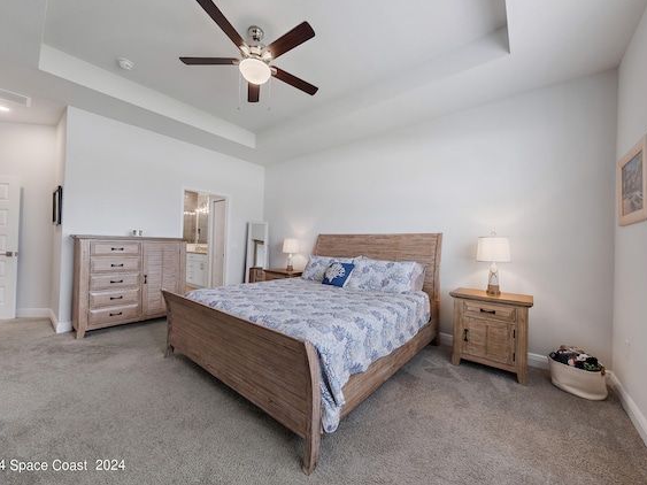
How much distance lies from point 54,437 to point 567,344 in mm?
4061

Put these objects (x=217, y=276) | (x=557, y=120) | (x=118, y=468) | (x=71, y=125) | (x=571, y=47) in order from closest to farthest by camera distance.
(x=118, y=468), (x=571, y=47), (x=557, y=120), (x=71, y=125), (x=217, y=276)

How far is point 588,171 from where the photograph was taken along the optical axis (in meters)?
2.47

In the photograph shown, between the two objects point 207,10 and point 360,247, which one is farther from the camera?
point 360,247

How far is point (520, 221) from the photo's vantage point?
110 inches

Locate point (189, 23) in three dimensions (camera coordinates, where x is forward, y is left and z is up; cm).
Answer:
(241, 118, 193)

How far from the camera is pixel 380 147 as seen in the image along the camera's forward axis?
12.9ft

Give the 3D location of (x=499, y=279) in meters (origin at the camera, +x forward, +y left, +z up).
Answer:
(2.88, -1.92, -0.41)

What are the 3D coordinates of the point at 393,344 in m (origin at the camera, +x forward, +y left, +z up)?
(2.19, -0.58, -0.83)

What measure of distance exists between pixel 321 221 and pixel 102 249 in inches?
118

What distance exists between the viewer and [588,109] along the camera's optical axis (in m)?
2.48

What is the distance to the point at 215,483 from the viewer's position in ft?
4.51

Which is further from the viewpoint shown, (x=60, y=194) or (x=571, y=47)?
(x=60, y=194)

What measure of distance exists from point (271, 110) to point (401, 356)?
3.56m

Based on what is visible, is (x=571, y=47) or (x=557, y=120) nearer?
(x=571, y=47)

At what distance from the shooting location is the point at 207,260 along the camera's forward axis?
20.5 feet

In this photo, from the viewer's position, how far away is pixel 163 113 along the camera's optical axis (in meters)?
3.61

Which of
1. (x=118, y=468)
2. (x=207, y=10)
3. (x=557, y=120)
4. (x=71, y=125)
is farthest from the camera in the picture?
(x=71, y=125)

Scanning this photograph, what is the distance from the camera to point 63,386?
2.22 metres

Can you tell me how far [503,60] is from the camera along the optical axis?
2.34m

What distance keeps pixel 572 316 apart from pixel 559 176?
1.37 m

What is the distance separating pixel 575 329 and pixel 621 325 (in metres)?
0.40

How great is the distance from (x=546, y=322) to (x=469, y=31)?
2.84m
